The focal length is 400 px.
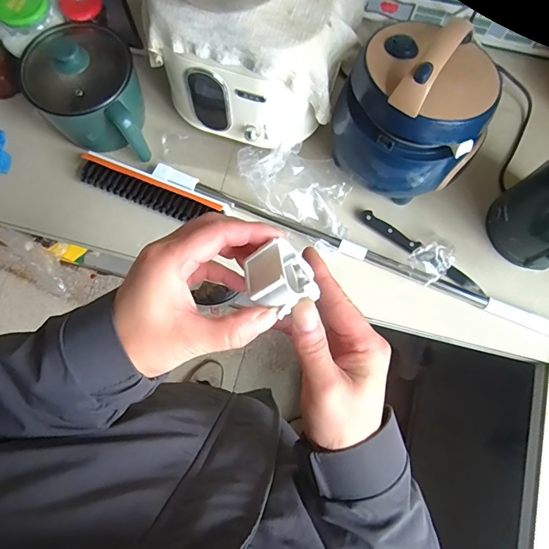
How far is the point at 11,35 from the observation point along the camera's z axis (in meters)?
0.63

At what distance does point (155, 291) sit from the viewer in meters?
0.24

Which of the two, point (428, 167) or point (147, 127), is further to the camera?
point (147, 127)

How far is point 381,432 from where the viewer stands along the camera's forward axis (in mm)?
276

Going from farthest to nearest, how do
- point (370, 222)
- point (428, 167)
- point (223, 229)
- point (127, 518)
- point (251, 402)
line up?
point (370, 222)
point (428, 167)
point (251, 402)
point (223, 229)
point (127, 518)

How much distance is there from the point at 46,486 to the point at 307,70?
527mm

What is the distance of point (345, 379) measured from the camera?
0.26 m

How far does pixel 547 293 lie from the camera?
65.2 centimetres

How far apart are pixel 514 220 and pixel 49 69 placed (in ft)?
2.50

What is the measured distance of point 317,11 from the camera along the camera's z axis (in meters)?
0.51

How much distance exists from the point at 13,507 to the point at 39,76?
660 mm

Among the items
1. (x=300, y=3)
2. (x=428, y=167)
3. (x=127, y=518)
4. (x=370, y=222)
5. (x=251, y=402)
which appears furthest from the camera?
(x=370, y=222)

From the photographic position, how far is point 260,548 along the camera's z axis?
0.23 metres

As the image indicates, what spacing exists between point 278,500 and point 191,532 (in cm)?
7.5

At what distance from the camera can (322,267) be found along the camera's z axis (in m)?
0.29

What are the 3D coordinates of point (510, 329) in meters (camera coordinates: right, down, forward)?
(0.377, 0.088, 0.637)

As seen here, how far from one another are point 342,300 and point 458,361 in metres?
1.13

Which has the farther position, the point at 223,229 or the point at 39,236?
the point at 39,236

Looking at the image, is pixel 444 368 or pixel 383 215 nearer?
pixel 383 215

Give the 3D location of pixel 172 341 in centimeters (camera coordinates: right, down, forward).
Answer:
(-6.3, 4.1, 24.4)

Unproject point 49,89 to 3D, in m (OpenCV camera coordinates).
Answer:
(-0.364, -0.299, 0.646)

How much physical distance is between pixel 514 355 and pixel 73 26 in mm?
875

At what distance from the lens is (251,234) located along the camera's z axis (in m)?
0.27
